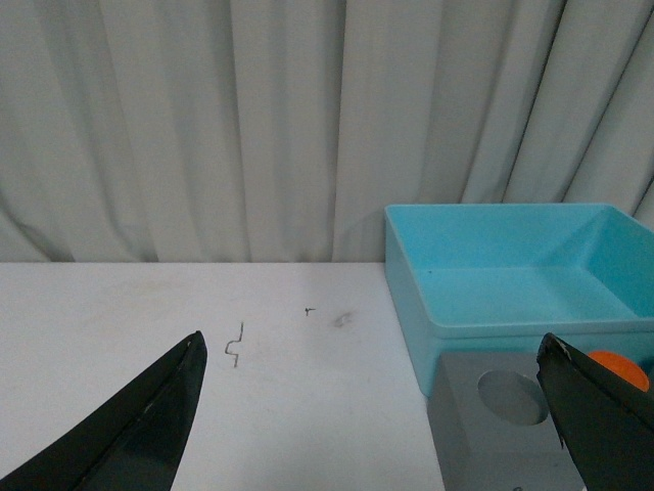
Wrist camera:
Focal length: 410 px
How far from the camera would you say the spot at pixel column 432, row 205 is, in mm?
About 533 millimeters

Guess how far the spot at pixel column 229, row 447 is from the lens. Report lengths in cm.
About 35.2 centimeters

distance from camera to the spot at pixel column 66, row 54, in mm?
About 424 millimeters

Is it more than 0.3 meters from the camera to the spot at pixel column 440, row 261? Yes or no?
Yes

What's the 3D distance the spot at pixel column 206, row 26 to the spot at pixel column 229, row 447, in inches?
About 16.0 inches

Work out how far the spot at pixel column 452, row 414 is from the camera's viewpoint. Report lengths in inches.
About 12.2 inches

